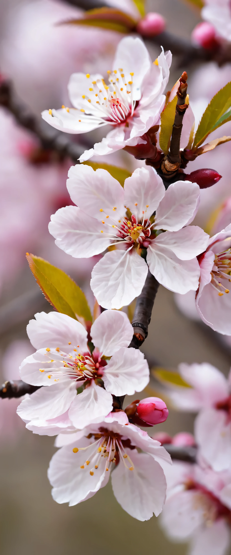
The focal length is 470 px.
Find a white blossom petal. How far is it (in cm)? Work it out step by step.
Pixel: (139, 486)
Edges: (133, 450), (146, 519)
Span in pixels = √((146 - 133)² + (519 - 450)²) = 70 px
Actual span ≈ 1.7 cm
Depth = focal length × actual span / span in pixels = 470 × 1.7 / 70 = 11.4 cm
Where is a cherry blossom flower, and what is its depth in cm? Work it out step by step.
Pixel: (130, 231)
Edges: (62, 208), (197, 261)
Span in pixels = √((197 - 62)² + (261 - 208)²) = 145 px
Actual span ≈ 3.4 cm
Depth = focal length × actual span / span in pixels = 470 × 3.4 / 145 = 11.0 cm
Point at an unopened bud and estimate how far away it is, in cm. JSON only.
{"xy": [203, 177], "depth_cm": 11.2}
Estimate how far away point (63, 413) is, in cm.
10.6
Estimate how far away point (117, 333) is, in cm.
10.5
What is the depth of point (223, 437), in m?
0.17
